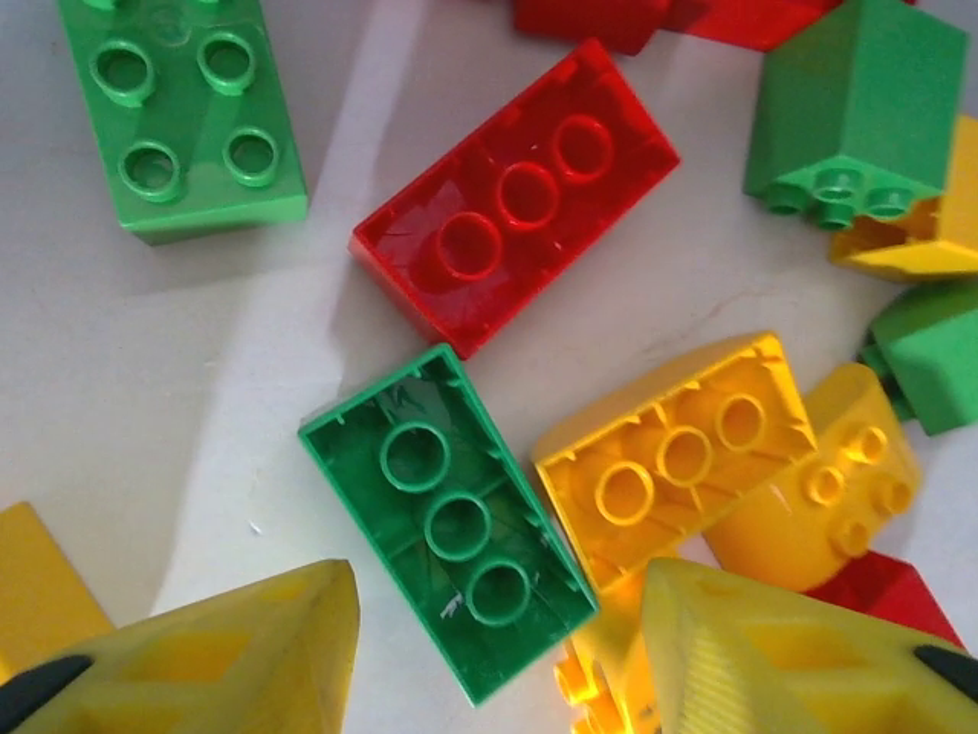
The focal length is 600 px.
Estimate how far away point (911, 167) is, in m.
0.133
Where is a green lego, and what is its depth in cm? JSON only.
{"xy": [413, 454], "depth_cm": 11.5}
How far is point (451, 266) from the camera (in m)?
0.114
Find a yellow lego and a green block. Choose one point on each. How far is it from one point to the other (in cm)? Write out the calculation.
Yellow lego: at (813, 520), depth ≈ 14.3 cm
Green block: at (181, 90), depth ≈ 10.0 cm
Gap across the image ≈ 15.4 cm
Depth gap = 14.3 - 10.0 = 4.3 cm
Distance = sqrt(gap across the image^2 + depth gap^2) = sqrt(15.4^2 + 4.3^2) = 16.0 cm
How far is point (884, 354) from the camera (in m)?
0.159
